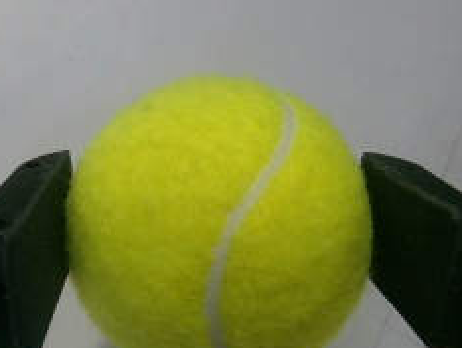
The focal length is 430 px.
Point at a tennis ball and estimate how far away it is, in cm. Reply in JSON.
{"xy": [218, 204], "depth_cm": 7.8}
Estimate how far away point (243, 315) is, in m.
0.082
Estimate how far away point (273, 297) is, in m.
0.081
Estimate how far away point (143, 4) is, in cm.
23.7
